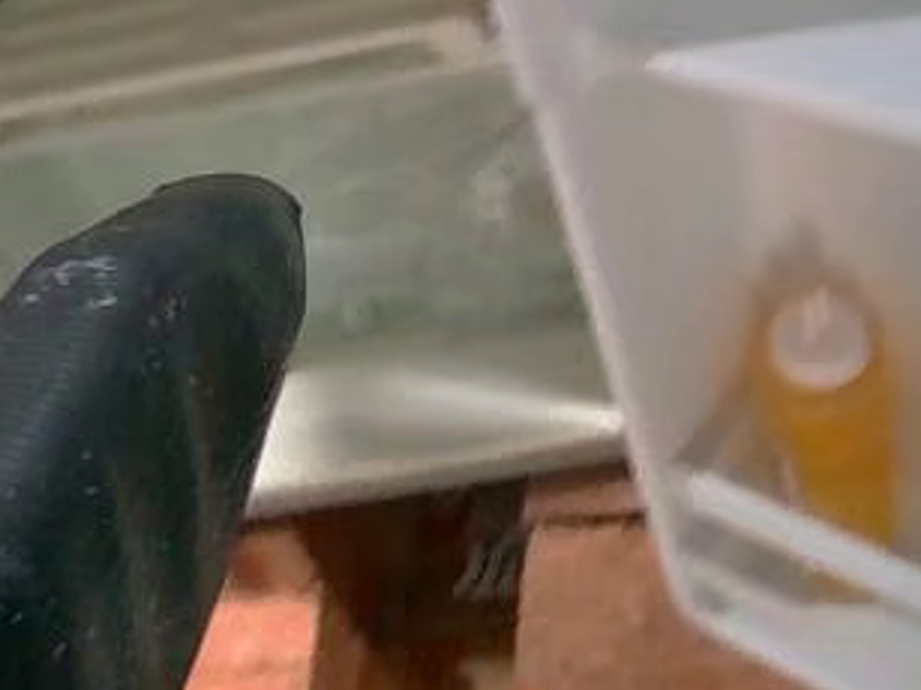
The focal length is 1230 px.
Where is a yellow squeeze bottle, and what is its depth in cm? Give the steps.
Location: (826, 394)
Edge pixels: (776, 440), (895, 400)
Apparent span = √((895 - 776)² + (440 - 400)²) = 126 px
Actual span ≈ 5.2 cm
Depth = focal length · actual span / apparent span = 1230 · 5.2 / 126 = 50.8 cm
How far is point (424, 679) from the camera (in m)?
0.89
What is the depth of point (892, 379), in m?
0.49
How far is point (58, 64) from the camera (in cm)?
67.9
